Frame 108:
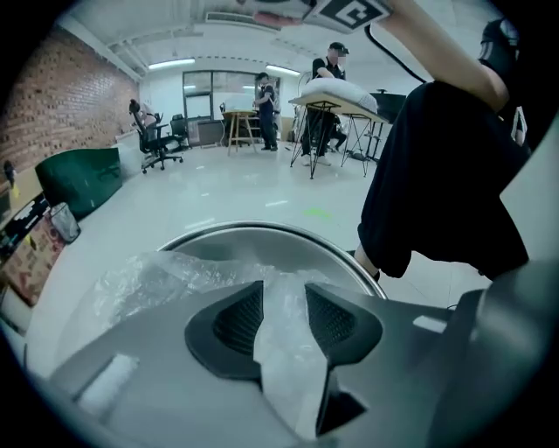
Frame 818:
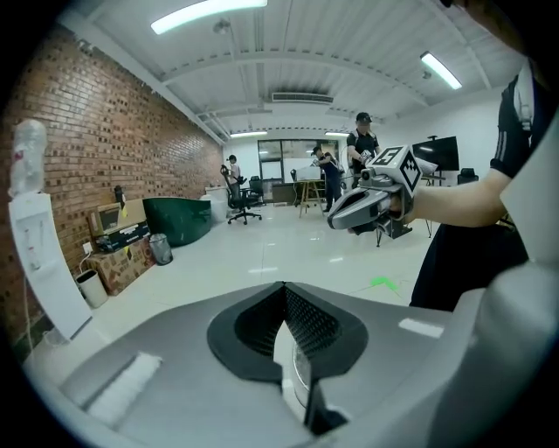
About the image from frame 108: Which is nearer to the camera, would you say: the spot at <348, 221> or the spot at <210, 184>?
Comparing the spot at <348, 221> with the spot at <210, 184>, the nearer to the camera is the spot at <348, 221>.
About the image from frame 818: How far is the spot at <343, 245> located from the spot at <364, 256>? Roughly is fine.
From the spot at <343, 245> to the spot at <364, 256> it is 28 cm.
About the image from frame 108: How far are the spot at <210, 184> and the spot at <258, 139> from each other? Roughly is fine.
The direct distance between the spot at <210, 184> and the spot at <258, 139> works out to 323 cm.
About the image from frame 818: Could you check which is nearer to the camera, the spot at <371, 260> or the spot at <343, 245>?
Weighing the spot at <371, 260> against the spot at <343, 245> for camera distance, the nearer is the spot at <371, 260>.
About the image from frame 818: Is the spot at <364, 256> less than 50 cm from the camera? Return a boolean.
False
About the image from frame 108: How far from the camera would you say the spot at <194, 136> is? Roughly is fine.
Relative to the camera, the spot at <194, 136> sits at a depth of 330 cm.
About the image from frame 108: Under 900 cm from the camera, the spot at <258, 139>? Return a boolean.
True
